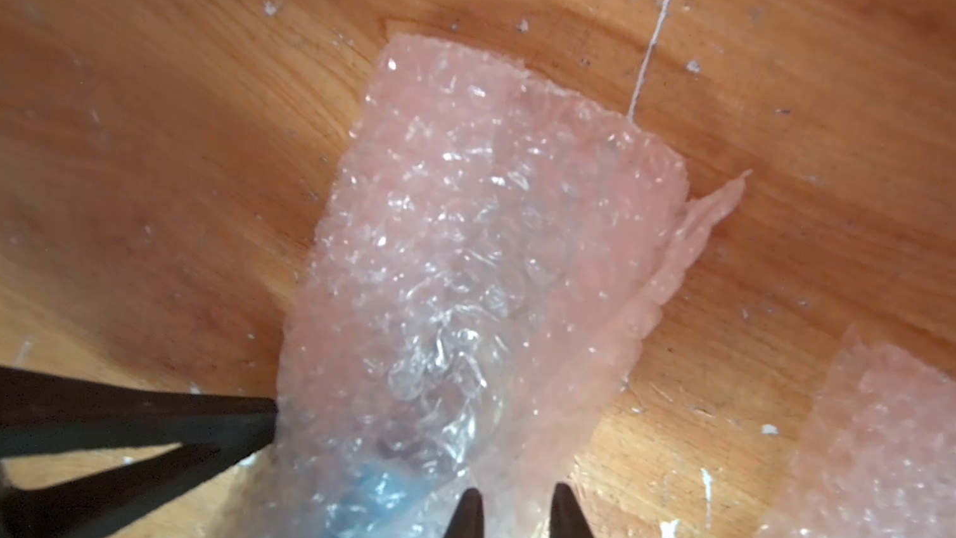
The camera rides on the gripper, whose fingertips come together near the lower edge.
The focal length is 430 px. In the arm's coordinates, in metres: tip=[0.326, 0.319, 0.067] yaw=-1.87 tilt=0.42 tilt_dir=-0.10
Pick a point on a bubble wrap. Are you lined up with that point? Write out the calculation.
Bubble wrap: pixel (512, 236)
Spot straight below the gripper: (534, 420)
Error right in the picture: about -0.006 m
Error up in the picture: about 0.058 m
Picture right, in the arm's axes = (cos(yaw), sin(yaw)) = (cos(-1.87), sin(-1.87)) = (-0.295, -0.956)
Picture up, in the arm's axes = (-sin(yaw), cos(yaw)) = (0.956, -0.295)
Move = error right * picture right + error up * picture up = -0.006 * (-0.295, -0.956) + 0.058 * (0.956, -0.295) = (0.057, -0.011) m
Target = tip + move = (0.326, 0.319) + (0.057, -0.011) = (0.383, 0.308) m
Distance to move = sqrt(0.057^2 + (-0.011)^2) = 0.058 m
Lined up (within 0.02 m)? 0.058 >= 0.02, so no
